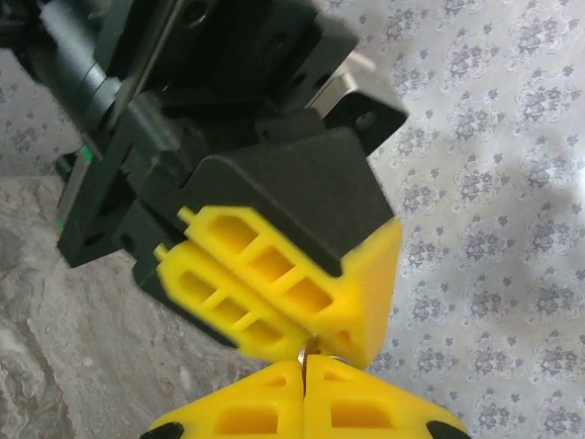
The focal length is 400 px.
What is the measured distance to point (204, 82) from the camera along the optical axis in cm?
9.9

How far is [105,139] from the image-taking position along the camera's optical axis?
99mm

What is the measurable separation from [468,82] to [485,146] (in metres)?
0.094

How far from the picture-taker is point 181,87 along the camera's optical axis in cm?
9.7

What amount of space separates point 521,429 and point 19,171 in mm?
939

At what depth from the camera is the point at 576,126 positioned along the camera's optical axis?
0.501 metres

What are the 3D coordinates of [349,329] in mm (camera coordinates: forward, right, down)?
(96, 14, 27)

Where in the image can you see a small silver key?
(307, 352)

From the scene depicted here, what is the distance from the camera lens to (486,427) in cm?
58.6

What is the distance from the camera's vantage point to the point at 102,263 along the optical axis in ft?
1.919

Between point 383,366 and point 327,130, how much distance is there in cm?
62.7

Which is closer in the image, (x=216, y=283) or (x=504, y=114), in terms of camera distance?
(x=216, y=283)

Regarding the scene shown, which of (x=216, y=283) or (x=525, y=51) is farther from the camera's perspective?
(x=525, y=51)

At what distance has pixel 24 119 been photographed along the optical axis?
67.4 cm

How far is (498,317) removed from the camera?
56.6 cm

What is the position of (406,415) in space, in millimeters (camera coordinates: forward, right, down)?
(64, 19, 33)

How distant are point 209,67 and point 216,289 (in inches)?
2.18

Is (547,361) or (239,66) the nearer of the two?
(239,66)
